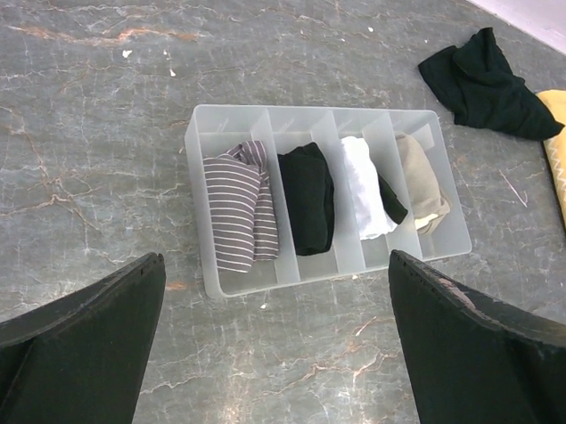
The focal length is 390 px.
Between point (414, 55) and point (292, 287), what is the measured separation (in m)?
0.381

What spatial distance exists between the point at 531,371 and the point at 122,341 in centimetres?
9.7

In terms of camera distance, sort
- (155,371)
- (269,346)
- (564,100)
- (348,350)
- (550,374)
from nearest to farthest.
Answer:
(550,374), (155,371), (269,346), (348,350), (564,100)

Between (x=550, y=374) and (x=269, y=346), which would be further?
(x=269, y=346)

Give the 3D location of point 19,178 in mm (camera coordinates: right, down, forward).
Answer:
(-224, -28, 323)

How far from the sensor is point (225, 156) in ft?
1.106

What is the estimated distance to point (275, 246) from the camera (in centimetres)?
37.1

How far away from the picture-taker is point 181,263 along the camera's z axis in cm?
35.8

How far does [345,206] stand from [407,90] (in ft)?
0.762

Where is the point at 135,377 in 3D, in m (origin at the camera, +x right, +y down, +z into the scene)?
(-0.045, 0.051, 0.117)

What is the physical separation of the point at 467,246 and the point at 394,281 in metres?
0.330

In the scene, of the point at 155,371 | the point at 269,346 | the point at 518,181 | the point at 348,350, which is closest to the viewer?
the point at 155,371

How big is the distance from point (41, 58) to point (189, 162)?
165 mm

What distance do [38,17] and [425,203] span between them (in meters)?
0.424

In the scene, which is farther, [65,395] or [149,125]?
[149,125]

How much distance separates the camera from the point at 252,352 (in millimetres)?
364

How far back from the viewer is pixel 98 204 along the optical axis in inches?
13.47

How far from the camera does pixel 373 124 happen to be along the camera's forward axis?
0.429 m

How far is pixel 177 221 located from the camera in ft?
1.201

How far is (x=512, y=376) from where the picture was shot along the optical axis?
7.0cm

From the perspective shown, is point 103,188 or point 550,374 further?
point 103,188

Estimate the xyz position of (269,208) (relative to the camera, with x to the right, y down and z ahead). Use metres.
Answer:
(-0.013, -0.003, 0.364)

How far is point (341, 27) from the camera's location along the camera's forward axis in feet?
1.662
